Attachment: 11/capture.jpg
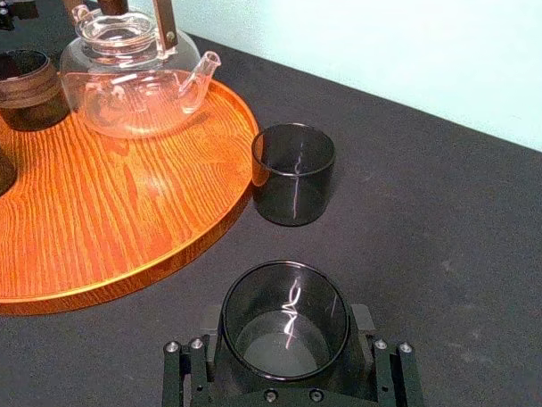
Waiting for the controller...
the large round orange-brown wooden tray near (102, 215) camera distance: 29.5 cm
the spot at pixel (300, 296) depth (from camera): 20.5 cm
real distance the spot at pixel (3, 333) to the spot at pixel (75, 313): 4.4 cm
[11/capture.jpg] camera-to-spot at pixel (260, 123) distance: 39.6 cm
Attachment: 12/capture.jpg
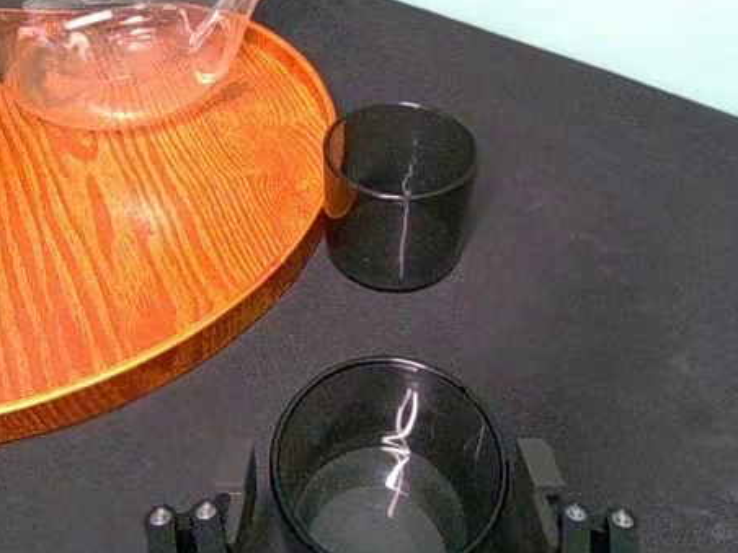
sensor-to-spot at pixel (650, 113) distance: 38.9 cm
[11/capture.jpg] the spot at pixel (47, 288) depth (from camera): 24.5 cm
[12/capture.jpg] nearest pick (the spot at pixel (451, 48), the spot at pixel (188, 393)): the spot at pixel (188, 393)
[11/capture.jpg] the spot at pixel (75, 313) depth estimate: 23.7 cm
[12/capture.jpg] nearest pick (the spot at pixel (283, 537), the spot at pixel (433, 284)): the spot at pixel (283, 537)
